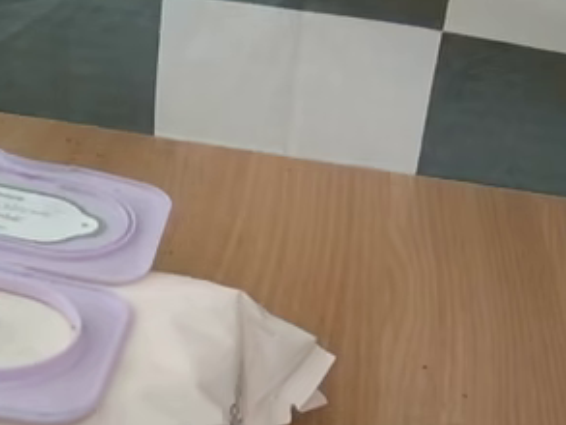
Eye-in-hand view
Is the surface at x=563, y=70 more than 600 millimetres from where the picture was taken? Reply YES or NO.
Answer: NO
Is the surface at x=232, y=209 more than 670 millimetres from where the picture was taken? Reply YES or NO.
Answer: NO
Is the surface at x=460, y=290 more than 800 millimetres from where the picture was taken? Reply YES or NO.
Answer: NO
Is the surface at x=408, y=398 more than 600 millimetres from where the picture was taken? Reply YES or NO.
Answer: NO
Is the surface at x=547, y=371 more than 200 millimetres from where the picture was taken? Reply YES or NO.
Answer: YES
